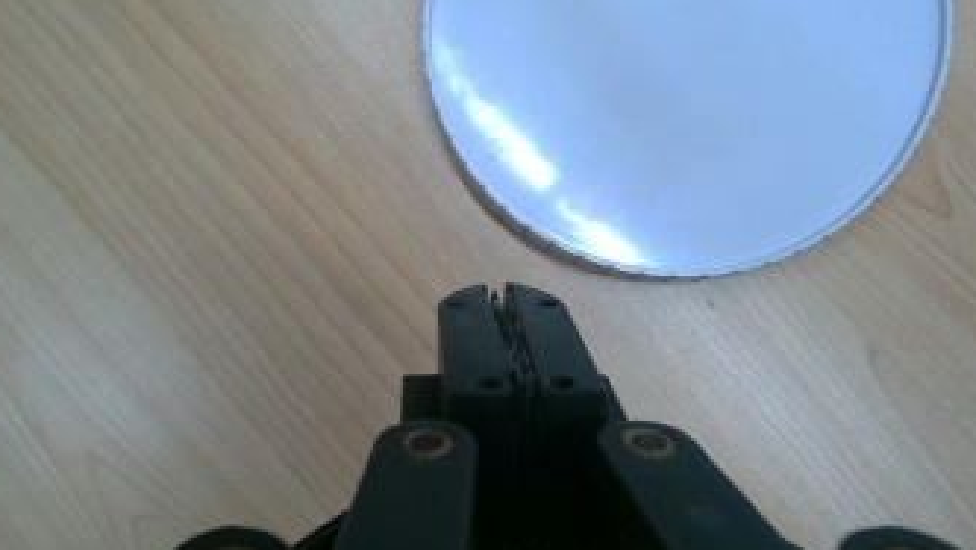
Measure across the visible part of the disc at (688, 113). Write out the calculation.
Physical size ~ 15.8 cm
Endpoints: (439, 113), (930, 113)
Size in pixels = 930 - 439 = 491 px
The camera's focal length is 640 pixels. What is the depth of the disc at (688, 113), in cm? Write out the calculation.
Distance = focal length * physical size / size in pixels = 640 * 15.8 / 491 = 20.6 cm
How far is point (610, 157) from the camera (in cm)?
21.0
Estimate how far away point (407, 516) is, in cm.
6.1
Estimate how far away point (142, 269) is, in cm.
23.6
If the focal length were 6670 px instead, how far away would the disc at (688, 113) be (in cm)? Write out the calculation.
Distance = focal length * physical size / size in pixels = 6670 * 15.8 / 491 = 214.6 cm
